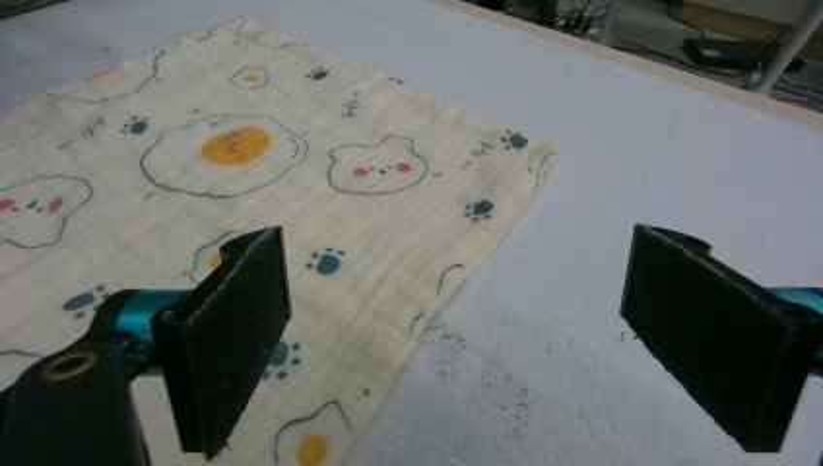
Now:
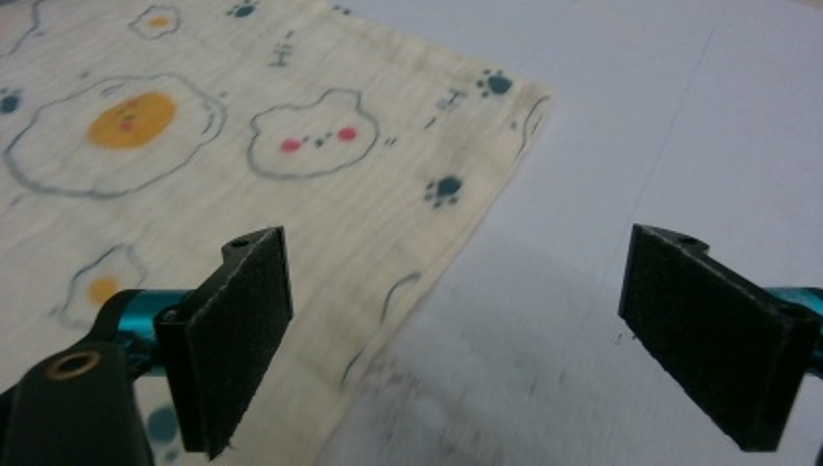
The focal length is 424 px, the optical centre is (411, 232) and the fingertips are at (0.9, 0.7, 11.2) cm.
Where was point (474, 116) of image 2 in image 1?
[500, 161]
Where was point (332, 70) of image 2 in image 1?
[390, 122]
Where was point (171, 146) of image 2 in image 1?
[268, 165]
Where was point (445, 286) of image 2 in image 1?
[481, 276]
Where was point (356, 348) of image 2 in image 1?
[420, 309]
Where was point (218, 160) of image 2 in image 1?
[305, 177]
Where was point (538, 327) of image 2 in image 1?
[551, 307]
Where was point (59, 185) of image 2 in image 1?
[181, 187]
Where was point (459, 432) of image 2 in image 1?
[494, 374]
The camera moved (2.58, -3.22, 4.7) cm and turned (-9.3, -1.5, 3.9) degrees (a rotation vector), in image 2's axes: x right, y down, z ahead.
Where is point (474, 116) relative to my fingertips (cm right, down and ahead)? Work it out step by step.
Match in image 1: (500, 161)
Lens distortion: small
With the camera's turn undone = (500, 161) rotated by (9.3, 1.5, -3.9) degrees = (508, 80)
Shift in y = 80 - 116 = -36 px
Pixels from centre = 80 - 232 = -152 px
Depth = (focal length * move down - pixels from centre * move ahead) / shift = (424 * (-3.22) - (-152) * 4.7) / (-36) = (-1365.28 - (-714.4)) / (-36) = -650.88 / (-36) = 18.1 cm
Right of the camera = (x - centre x) * depth / focal length = (474 - 411) * 18.1 / 424 = 2.7 cm
Down from the camera = (y - centre y) * depth / focal length = (116 - 232) * 18.1 / 424 = -5.0 cm
From the fingertips = (right, down, depth) - fingertips = (2.7, -5.0, 18.1) - (0.9, 0.7, 11.2) = (1.8, -5.7, 6.9) cm
Is that point where the fingertips would close? no
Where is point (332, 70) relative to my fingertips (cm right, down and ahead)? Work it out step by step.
Match in image 1: (390, 122)
Lens distortion: small
With the camera's turn undone = (390, 122) rotated by (9.3, 1.5, -3.9) degrees = (390, 46)
Shift in x = 390 - 332 = 58 px
Pixels from centre = 390 - 411 = -21 px
Depth = (focal length * move right - pixels from centre * move ahead) / shift = (424 * 2.58 - (-21) * 4.7) / 58 = (1093.92 - (-98.7)) / 58 = 1192.62 / 58 = 20.6 cm
Right of the camera = (x - centre x) * depth / focal length = (332 - 411) * 20.6 / 424 = -3.8 cm
Down from the camera = (y - centre y) * depth / focal length = (70 - 232) * 20.6 / 424 = -7.9 cm
From the fingertips = (right, down, depth) - fingertips = (-3.8, -7.9, 20.6) - (0.9, 0.7, 11.2) = (-4.7, -8.6, 9.4) cm
Is that point where the fingertips would close? no
